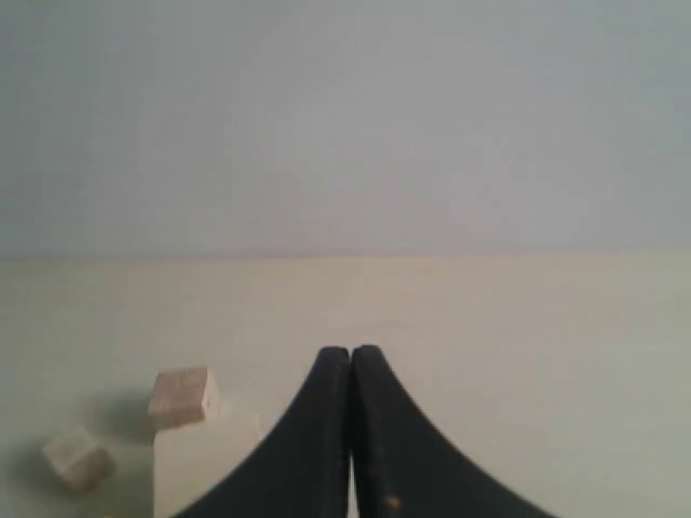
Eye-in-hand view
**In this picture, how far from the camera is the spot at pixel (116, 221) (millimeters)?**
728 mm

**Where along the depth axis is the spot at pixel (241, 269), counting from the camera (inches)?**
27.7 in

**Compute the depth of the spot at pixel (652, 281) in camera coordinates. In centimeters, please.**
61.5 cm

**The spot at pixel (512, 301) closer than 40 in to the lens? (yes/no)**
yes

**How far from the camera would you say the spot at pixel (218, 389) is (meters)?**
0.540 m

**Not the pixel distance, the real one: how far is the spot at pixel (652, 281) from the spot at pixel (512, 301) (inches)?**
6.4 in

